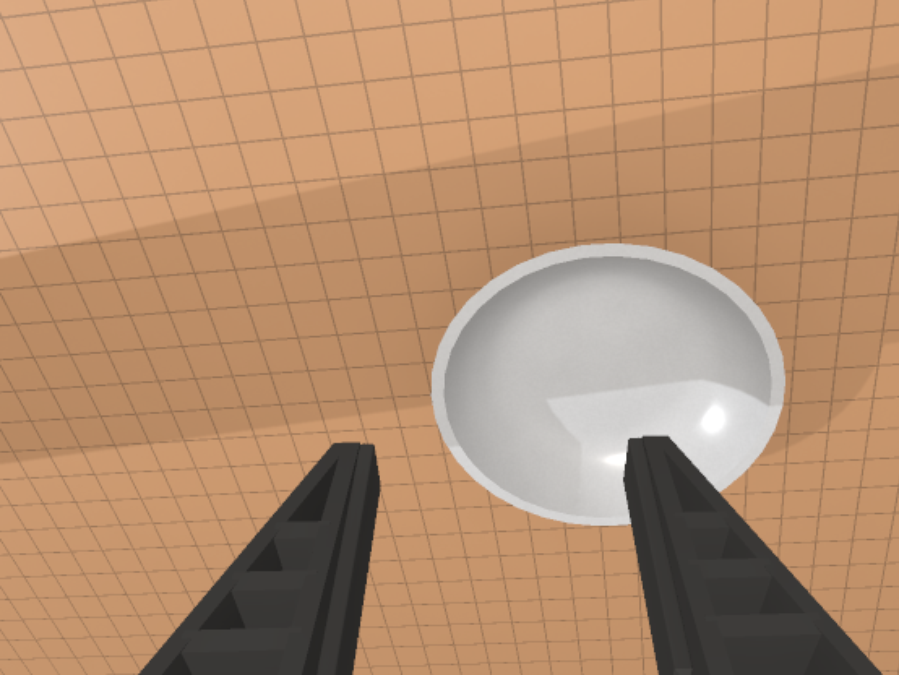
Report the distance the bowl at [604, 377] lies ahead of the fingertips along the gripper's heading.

about 71 millimetres

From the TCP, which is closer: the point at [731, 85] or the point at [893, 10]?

the point at [731, 85]

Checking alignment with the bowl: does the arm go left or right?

right

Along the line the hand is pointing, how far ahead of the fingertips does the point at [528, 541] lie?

about 69 millimetres

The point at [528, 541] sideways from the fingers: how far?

7 millimetres to the right

